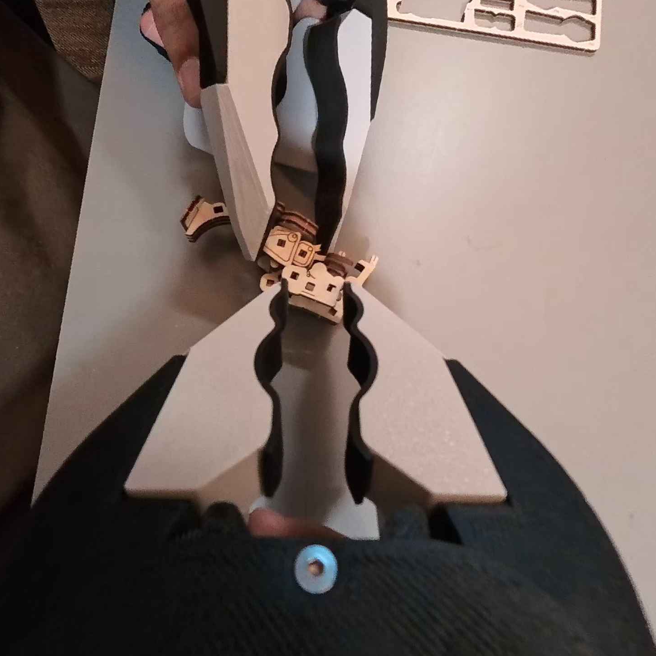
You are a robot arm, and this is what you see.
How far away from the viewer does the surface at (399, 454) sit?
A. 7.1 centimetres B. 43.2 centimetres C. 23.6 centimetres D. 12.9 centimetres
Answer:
A
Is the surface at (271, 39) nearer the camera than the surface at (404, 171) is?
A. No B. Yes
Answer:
B
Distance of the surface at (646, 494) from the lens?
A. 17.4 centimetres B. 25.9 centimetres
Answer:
A
